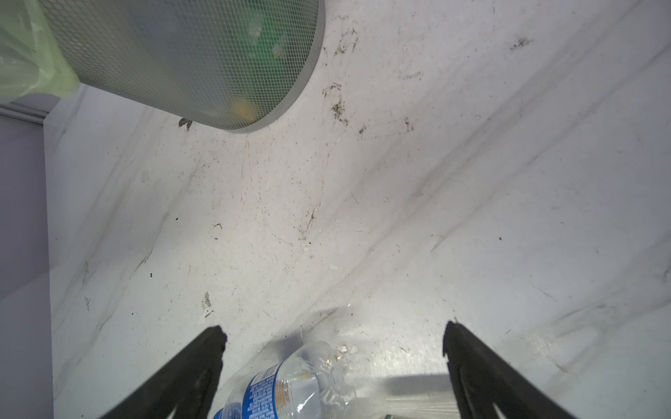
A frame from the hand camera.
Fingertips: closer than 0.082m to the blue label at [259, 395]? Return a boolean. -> False
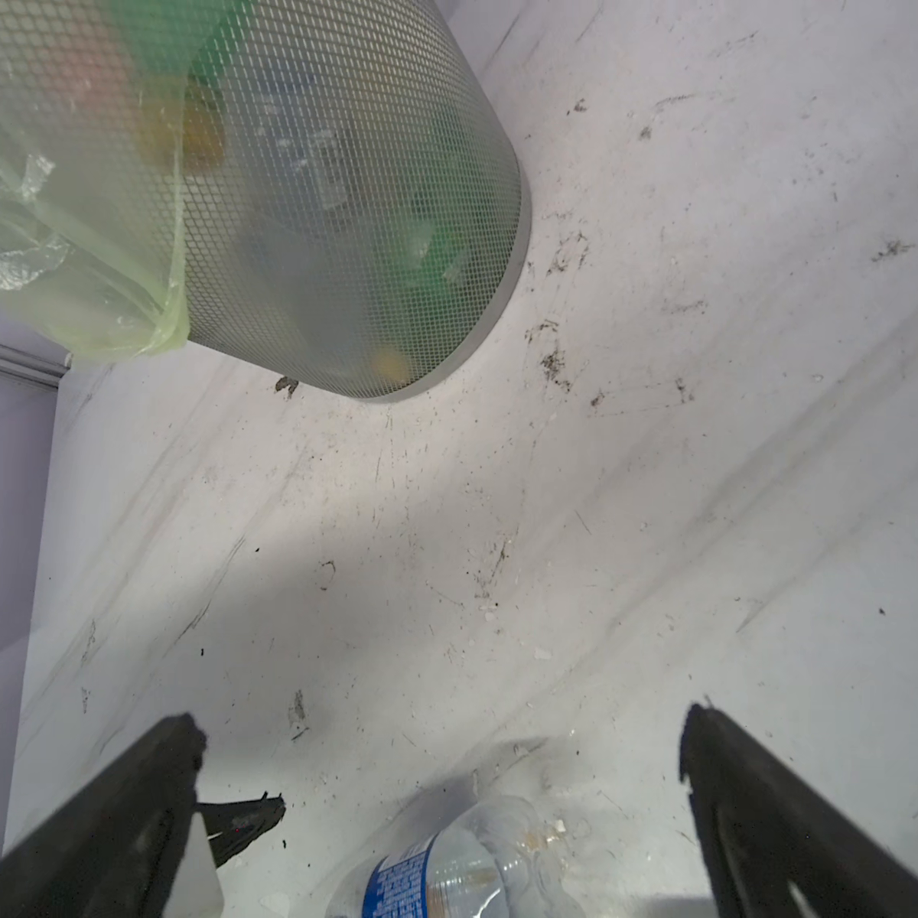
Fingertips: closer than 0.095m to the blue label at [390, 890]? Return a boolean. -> False
